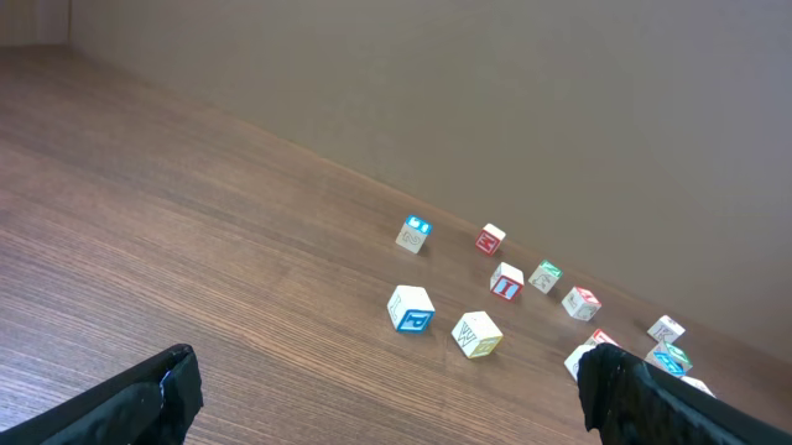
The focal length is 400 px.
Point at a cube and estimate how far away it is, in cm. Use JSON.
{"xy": [477, 334], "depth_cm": 36.6}
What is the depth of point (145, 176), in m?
0.41
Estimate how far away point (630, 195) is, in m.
0.59
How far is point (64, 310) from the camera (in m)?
0.26
